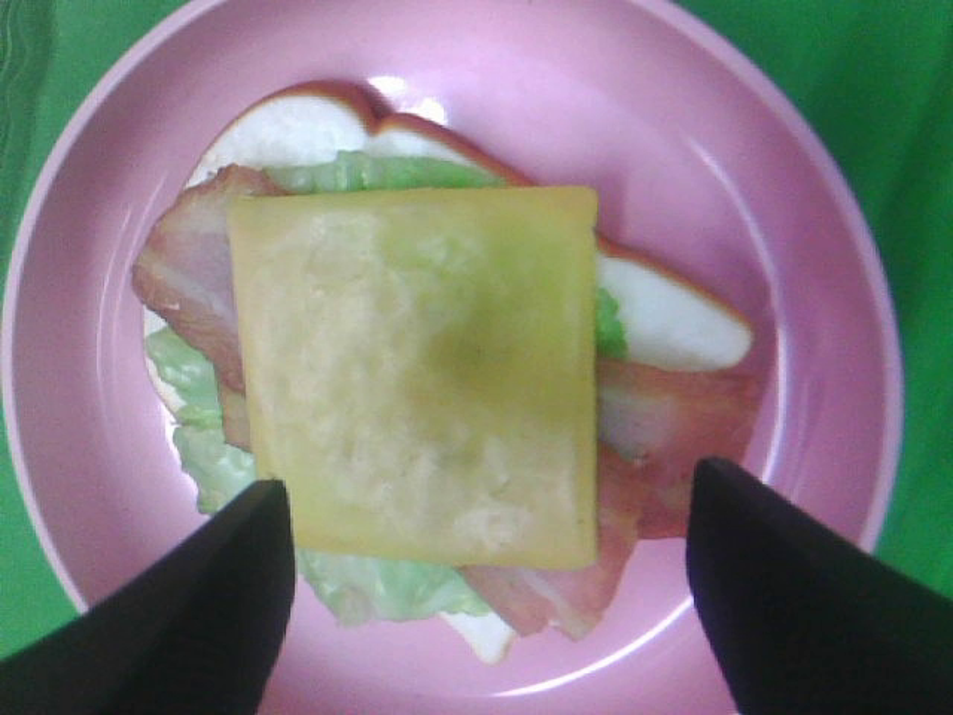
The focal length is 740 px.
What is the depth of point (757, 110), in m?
0.15
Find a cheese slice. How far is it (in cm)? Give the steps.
Location: (419, 331)
Endpoints: (412, 189), (412, 557)
Apparent size = 557 - 189 = 368 px
Actual size ≈ 8.8 cm
Depth = focal length * actual size / apparent size = 740 * 8.8 / 368 = 17.7 cm
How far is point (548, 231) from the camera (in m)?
0.16
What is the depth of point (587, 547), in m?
0.17
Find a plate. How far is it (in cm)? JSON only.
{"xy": [620, 97], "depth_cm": 17.4}
